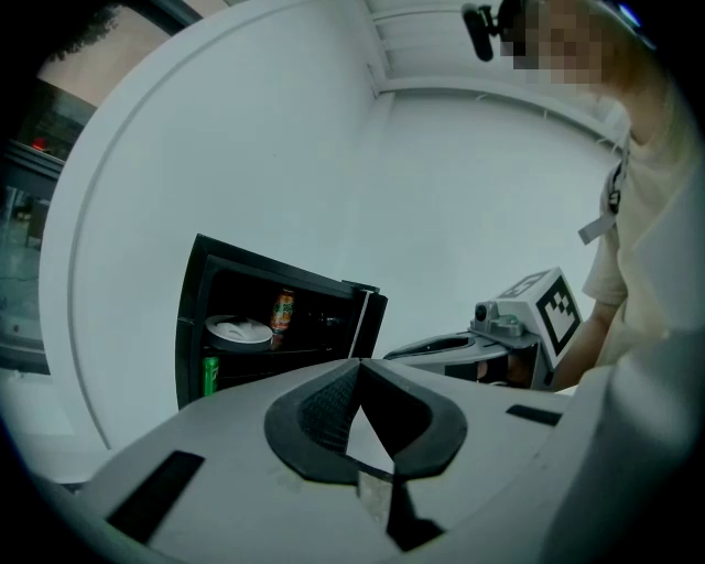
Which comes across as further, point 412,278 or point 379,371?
point 412,278

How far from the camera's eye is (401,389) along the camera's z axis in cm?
6.8

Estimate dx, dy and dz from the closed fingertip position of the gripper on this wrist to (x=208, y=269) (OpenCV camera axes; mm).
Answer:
(-188, -65, 56)

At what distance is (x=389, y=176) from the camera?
2.797 ft

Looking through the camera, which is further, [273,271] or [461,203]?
[461,203]

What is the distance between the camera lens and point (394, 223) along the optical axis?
798mm

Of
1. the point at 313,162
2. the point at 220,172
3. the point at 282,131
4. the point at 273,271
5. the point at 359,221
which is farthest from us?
the point at 359,221

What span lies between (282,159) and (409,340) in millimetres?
932

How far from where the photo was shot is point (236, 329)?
0.950ft

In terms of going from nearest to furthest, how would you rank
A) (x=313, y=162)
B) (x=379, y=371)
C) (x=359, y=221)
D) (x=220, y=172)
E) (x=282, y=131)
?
(x=379, y=371)
(x=220, y=172)
(x=282, y=131)
(x=313, y=162)
(x=359, y=221)

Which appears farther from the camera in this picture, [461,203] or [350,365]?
[461,203]

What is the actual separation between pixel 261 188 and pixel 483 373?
0.739 meters

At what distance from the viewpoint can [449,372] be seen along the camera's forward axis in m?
0.111

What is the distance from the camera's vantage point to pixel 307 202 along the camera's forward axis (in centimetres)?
70.4

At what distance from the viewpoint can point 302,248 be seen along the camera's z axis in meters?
0.728

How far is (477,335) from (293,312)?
42.3 cm

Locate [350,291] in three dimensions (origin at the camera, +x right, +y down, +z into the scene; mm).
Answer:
(-9, 29, 393)

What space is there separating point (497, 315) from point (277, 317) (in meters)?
0.447

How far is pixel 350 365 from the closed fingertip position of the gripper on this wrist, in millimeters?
17

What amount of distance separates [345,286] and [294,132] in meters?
0.719

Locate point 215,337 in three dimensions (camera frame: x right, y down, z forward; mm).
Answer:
(-255, 107, 243)

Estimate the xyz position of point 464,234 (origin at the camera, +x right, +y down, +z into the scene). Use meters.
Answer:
(0.501, -0.207, 0.669)

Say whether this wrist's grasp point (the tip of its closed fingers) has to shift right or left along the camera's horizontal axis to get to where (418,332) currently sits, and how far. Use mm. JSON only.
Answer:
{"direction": "right", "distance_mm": 266}

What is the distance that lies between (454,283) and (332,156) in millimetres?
872

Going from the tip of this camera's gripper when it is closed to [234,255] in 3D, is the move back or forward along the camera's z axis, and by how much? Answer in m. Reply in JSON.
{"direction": "forward", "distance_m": 0.079}

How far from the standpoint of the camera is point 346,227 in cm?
89.3

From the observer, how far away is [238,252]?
0.635 feet
